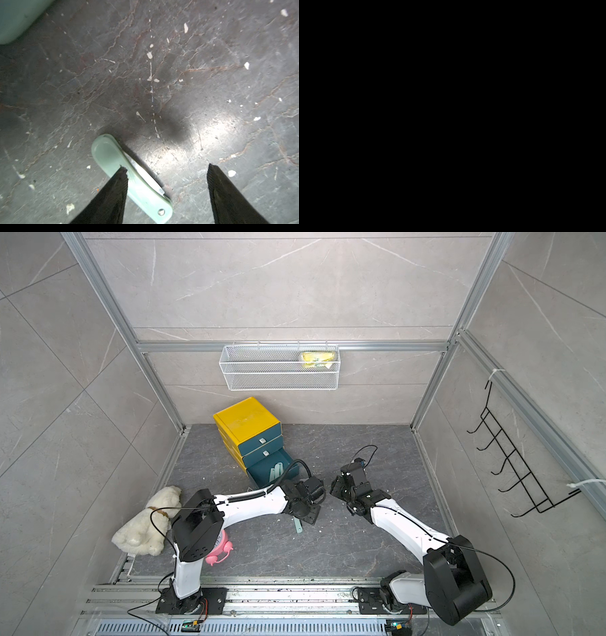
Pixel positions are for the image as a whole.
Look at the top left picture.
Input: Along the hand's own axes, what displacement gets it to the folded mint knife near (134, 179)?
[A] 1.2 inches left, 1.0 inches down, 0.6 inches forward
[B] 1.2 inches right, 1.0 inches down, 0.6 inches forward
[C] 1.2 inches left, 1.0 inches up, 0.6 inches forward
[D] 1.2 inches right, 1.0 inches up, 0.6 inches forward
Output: [A] 1.2 inches left, 1.0 inches down, 0.6 inches forward
